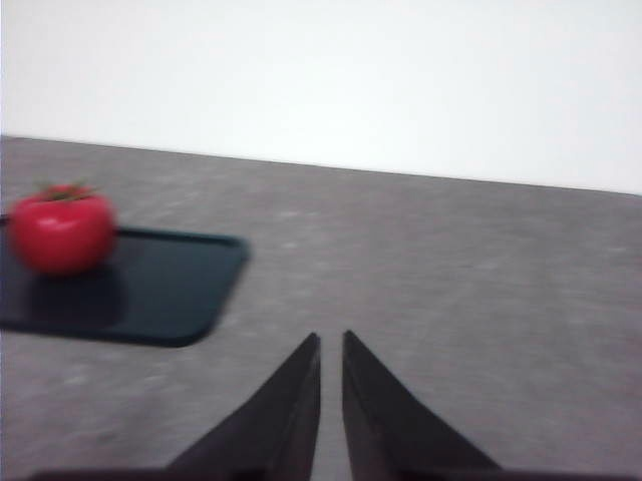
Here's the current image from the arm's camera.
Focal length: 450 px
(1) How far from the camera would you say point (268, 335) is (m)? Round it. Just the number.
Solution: 0.34
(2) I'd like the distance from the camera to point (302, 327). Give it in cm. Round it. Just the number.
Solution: 36
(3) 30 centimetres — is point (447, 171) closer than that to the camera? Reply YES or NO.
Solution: NO.
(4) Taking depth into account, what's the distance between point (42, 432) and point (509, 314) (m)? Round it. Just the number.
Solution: 0.35
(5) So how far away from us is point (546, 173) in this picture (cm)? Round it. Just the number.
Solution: 71
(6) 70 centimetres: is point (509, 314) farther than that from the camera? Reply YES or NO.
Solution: NO.
